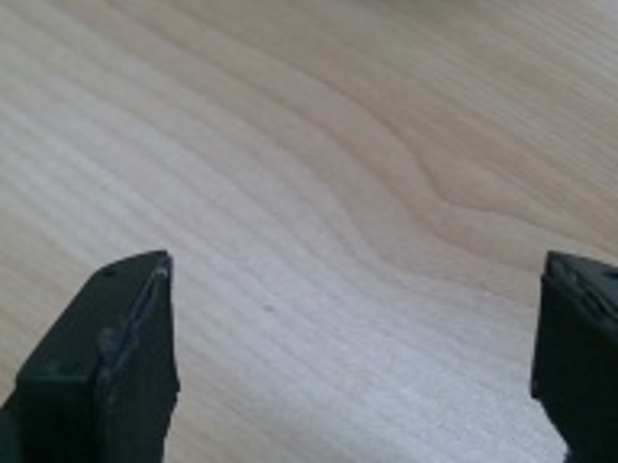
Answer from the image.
What is the distance between the camera and the point at x=252, y=249, in millimeters?
186 mm.
The point at x=481, y=4 — depth, in millimeters?
It's about 222 mm away.
What depth does the camera see the point at x=11, y=194 at, in millimeters?
The point at x=11, y=194 sits about 191 mm away.
For this photo, is the point at x=294, y=390 or the point at x=568, y=101 closer to the camera?
The point at x=294, y=390 is closest.
How far is the point at x=104, y=114 from me, looking through this camera, in millimeters?
203 mm.
